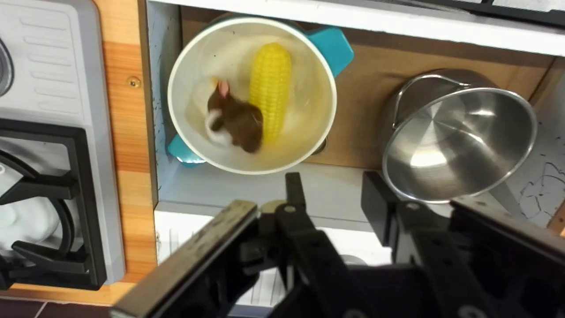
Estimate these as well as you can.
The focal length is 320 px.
> What is the depth value of the spot at (350, 238)?
Around 267 mm.
> Which sits further from the lens, the spot at (401, 214) or the spot at (434, 77)?
The spot at (434, 77).
> For this image, determine the depth of the spot at (164, 64).
Around 231 mm.
> What is the depth value of the spot at (155, 223)?
Around 255 mm.
> What's the z-distance of the spot at (480, 38) from the camera?
Around 204 mm.
> Looking at this photo, what's the depth of the spot at (403, 56)?
Around 278 mm.
> Between the spot at (155, 223) and the spot at (403, 56), how far is it?
Around 247 mm.
